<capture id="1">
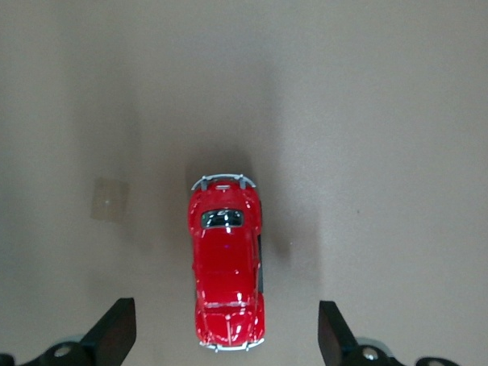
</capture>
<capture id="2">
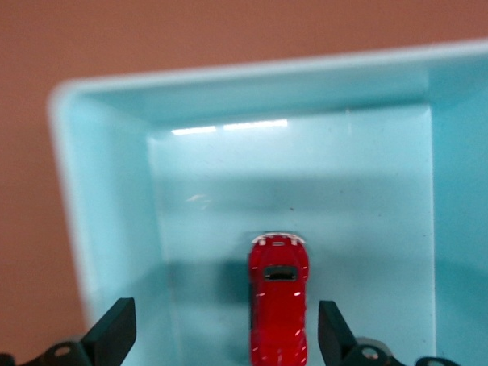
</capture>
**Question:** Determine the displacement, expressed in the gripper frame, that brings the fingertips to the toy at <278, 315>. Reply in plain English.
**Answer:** About 3.0cm right, 2.6cm down and 4.1cm forward.

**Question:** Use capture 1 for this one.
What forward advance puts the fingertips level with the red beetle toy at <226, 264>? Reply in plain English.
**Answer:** Estimated 1.5cm.

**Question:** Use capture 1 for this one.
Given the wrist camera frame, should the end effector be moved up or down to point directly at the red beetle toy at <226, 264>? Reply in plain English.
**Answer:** Up, in the image.

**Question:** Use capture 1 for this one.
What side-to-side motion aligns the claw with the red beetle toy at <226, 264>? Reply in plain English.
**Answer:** 0.3cm left, approximately.

